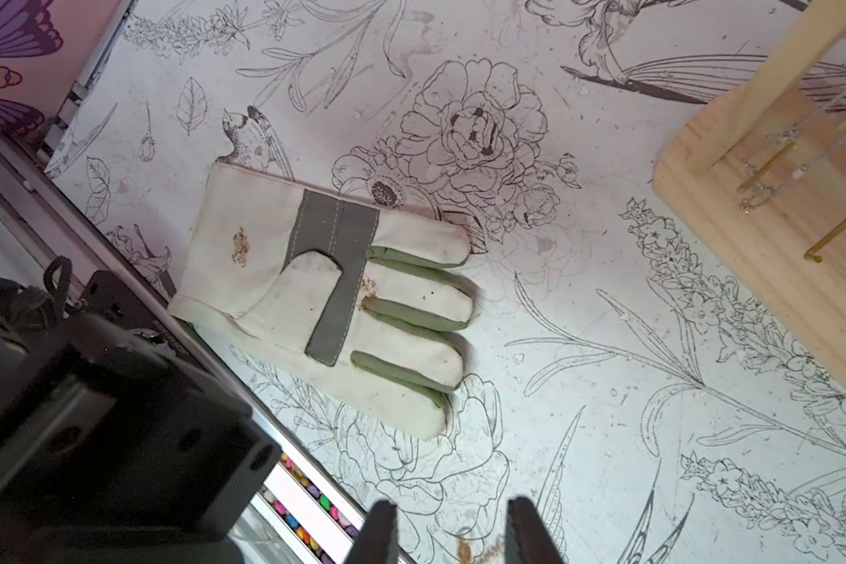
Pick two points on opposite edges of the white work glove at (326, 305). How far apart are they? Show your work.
Real size ≈ 13.5 cm
Edge pixels: (304, 379), (358, 203)
Apparent size = √((358 - 304)² + (379 - 203)²) = 184 px
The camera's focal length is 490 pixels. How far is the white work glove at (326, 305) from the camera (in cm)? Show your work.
Distance from the camera = focal length · real size / apparent size = 490 · 13.5 / 184 = 36.0 cm
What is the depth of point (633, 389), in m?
0.316
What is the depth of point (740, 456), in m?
0.297
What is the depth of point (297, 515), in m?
0.377
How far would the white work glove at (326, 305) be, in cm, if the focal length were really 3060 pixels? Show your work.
Distance from the camera = focal length · real size / apparent size = 3060 · 13.5 / 184 = 224.5 cm
